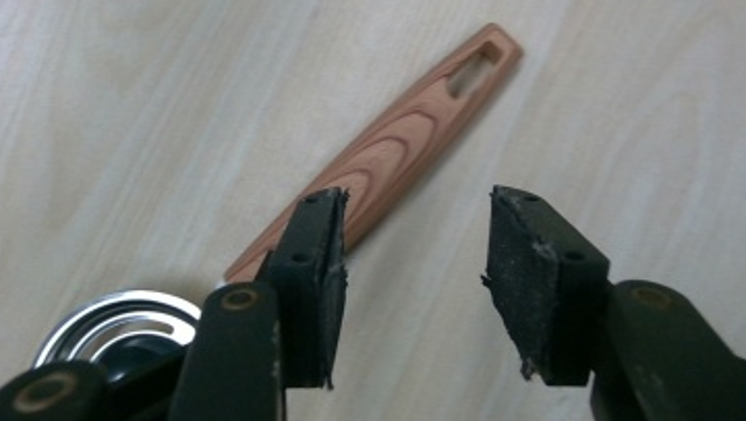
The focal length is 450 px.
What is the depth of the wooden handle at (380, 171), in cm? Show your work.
Actual span ≈ 2.5 cm
Endpoints: (352, 143), (403, 194)
Apparent span = sqrt((403 - 352)^2 + (194 - 143)^2) = 72 px
Distance = focal length * actual span / apparent span = 450 * 2.5 / 72 = 15.6 cm
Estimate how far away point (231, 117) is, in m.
0.161
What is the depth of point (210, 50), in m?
0.162
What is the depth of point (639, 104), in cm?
15.2
